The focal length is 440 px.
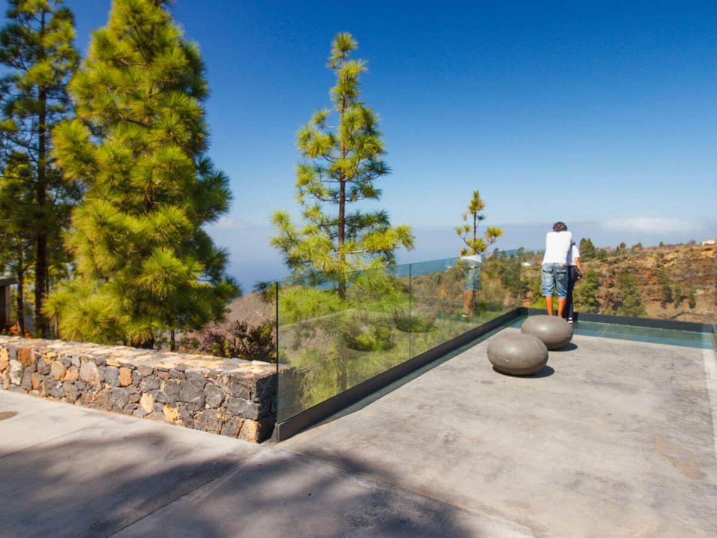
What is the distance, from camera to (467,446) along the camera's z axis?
339 centimetres

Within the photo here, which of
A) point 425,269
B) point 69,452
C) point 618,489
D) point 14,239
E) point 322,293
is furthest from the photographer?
point 14,239

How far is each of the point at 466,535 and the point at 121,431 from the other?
3117 mm

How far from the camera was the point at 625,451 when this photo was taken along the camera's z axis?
326 cm

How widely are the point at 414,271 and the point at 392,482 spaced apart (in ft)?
9.30

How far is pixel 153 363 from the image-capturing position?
13.7 ft

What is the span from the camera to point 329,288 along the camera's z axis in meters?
4.50

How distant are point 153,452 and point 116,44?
27.2 feet

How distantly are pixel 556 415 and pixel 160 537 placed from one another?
3296mm

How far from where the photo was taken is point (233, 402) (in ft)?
12.1

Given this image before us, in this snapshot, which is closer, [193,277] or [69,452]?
[69,452]

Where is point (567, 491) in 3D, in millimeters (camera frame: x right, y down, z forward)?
(1352, 1437, 2735)

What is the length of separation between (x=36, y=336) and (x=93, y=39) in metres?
7.20

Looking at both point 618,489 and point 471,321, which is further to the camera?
point 471,321

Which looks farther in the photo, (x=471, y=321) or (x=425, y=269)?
(x=471, y=321)

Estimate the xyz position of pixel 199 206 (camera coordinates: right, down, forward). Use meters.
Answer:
(-3.05, -1.20, 8.64)

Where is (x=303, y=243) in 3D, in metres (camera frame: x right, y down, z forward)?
(-1.18, -0.55, 9.60)

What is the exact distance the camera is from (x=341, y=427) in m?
3.85

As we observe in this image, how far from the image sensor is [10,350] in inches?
212

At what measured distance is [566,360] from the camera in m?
5.88

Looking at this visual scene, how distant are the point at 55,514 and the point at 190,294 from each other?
601 centimetres

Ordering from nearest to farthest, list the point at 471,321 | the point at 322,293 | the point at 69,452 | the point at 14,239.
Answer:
the point at 69,452
the point at 322,293
the point at 471,321
the point at 14,239

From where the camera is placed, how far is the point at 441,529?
2398mm
